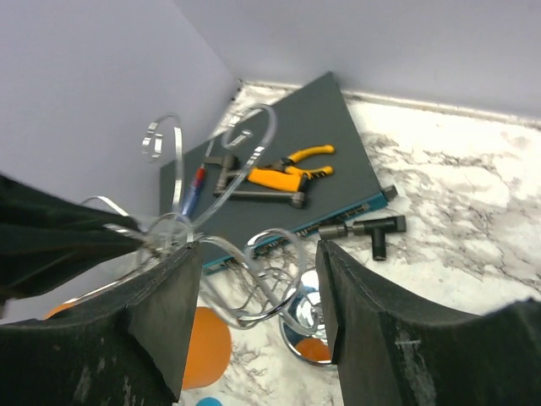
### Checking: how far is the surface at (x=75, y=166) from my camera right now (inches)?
It's roughly 25.8 in from the lens.

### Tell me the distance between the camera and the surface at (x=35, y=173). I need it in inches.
24.0 in.

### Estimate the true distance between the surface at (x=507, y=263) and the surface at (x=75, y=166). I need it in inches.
I'd say 29.3 in.

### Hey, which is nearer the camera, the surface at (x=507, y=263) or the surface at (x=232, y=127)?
That would be the surface at (x=507, y=263).

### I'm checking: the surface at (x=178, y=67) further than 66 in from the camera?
No.

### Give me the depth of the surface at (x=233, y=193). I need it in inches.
24.4 in, roughly.

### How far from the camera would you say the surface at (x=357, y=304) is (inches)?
I'd estimate 3.2 in.

